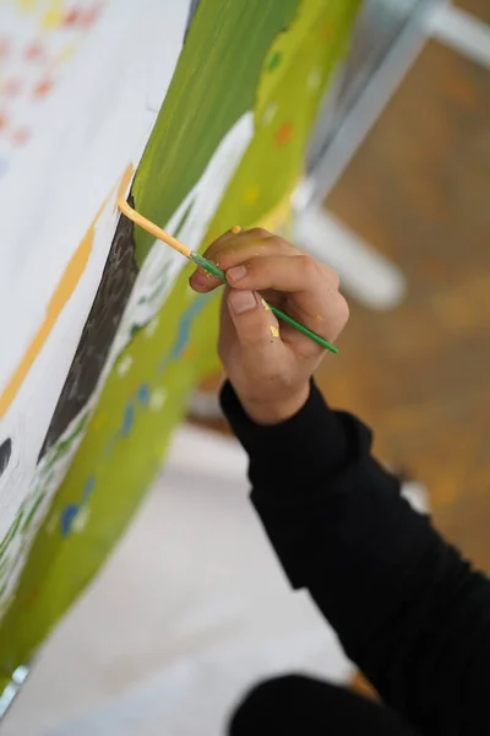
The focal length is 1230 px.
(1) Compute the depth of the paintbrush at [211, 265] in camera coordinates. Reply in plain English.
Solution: I'd say 30.3 in.
